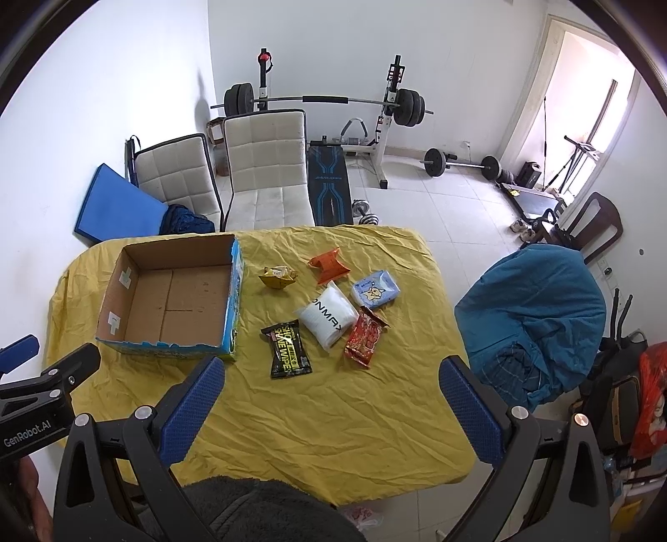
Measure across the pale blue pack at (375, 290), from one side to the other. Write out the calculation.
Actual size ≈ 7.7 cm
Edge pixels: (367, 276), (383, 305)
Size in the image = √((383 - 367)² + (305 - 276)²) = 33 px
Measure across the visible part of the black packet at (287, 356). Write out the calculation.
Actual size ≈ 11.6 cm
Edge pixels: (280, 323), (292, 377)
Size in the image = √((292 - 280)² + (377 - 323)²) = 55 px
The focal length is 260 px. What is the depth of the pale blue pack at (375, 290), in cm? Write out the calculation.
Distance from the camera = focal length · actual size / size in the image = 260 · 7.7 / 33 = 60.7 cm
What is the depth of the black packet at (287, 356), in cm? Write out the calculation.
Distance from the camera = focal length · actual size / size in the image = 260 · 11.6 / 55 = 54.8 cm
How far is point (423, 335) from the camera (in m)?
0.543
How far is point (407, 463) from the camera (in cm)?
40.5
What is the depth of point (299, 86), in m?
1.604
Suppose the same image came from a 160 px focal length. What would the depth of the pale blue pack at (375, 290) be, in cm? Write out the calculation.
Distance from the camera = focal length · actual size / size in the image = 160 · 7.7 / 33 = 37.3 cm
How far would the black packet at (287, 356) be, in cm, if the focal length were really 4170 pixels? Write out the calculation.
Distance from the camera = focal length · actual size / size in the image = 4170 · 11.6 / 55 = 879.5 cm
